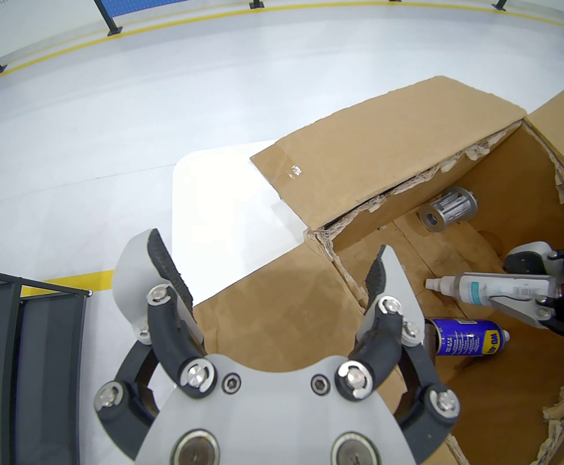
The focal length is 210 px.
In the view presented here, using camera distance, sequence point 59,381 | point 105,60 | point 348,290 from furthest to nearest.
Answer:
point 105,60 > point 59,381 > point 348,290

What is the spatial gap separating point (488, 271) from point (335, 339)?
0.33m

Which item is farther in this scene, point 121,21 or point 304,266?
point 121,21

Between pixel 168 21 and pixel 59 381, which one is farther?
pixel 168 21

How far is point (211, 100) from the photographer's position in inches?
56.72

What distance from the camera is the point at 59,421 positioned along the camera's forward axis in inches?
29.92

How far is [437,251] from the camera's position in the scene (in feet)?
1.03

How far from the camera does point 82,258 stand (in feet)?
3.46

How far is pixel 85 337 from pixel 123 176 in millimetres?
888

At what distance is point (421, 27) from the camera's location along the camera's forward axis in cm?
170.7

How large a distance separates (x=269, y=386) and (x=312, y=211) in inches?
5.21

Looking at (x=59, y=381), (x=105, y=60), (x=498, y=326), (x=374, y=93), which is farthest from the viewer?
(x=105, y=60)

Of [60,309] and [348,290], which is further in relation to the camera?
[60,309]

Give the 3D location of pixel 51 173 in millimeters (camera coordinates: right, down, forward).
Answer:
(-1429, -404, 1262)

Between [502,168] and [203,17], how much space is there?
2.67 meters

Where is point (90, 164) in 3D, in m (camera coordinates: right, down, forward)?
(-1.160, -0.455, 1.274)

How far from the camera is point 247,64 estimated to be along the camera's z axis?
1.57 metres

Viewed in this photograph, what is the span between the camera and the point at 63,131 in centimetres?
138.9

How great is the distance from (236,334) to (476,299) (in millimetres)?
269

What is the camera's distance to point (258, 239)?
33.0cm

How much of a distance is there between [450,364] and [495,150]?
0.29 m

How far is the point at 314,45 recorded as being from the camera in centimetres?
162.6

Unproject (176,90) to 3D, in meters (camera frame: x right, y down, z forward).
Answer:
(-0.711, -1.069, 1.489)
